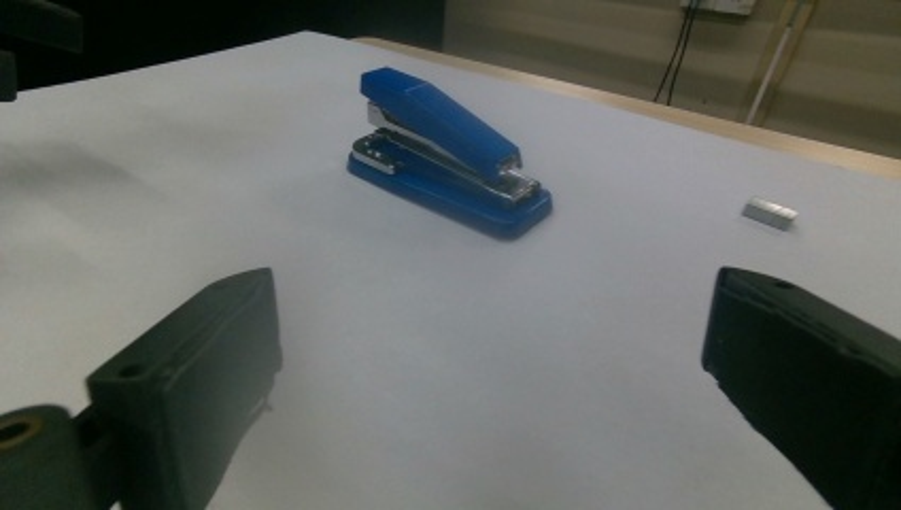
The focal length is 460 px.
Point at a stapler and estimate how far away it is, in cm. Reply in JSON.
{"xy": [432, 156], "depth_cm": 27.2}
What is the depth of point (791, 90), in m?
1.194
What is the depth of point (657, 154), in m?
0.330
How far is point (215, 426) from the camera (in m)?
0.068
